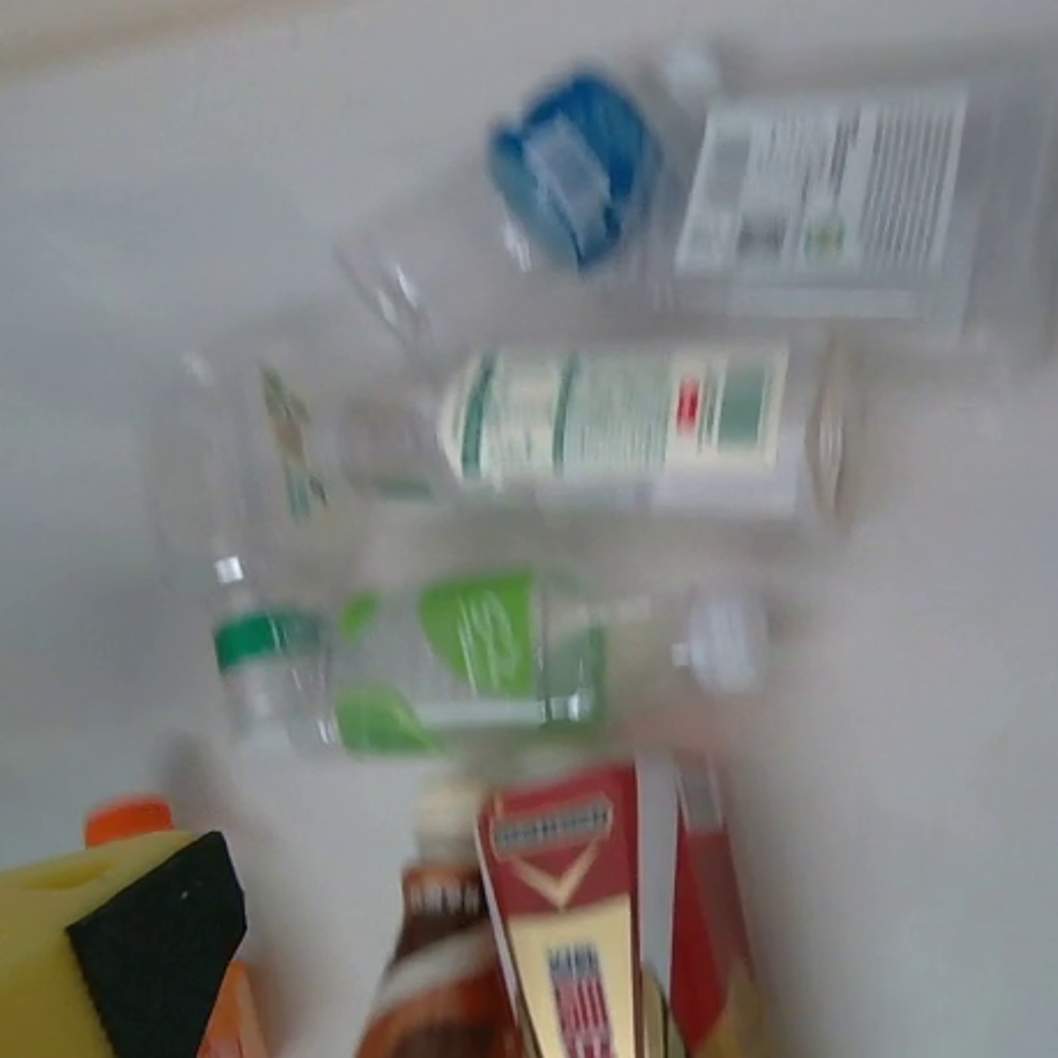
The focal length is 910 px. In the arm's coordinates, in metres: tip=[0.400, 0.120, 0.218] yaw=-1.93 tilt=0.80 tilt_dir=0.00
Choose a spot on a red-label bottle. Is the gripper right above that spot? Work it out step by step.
Red-label bottle: at (440, 989)
Spot straight below the gripper: (899, 829)
Gap right in the picture ≈ -0.133 m
Gap up in the picture ≈ -0.048 m
Picture right, in the arm's axes = (cos(yaw), sin(yaw)) = (cos(-1.93), sin(-1.93)) = (-0.352, -0.936)
Picture up, in the arm's axes = (-sin(yaw), cos(yaw)) = (0.936, -0.352)
Move = gap right × picture right + gap up × picture up = -0.133 × (-0.352, -0.936) + (-0.048) × (0.936, -0.352) = (0.002, 0.141) m
New position = tip + move = (0.400, 0.120) + (0.002, 0.141) = (0.402, 0.261) m
Length of the move = √(0.002² + 0.141²) = 0.141 m
Lined up (within 0.02 m)? 0.141 ≥ 0.02, so no
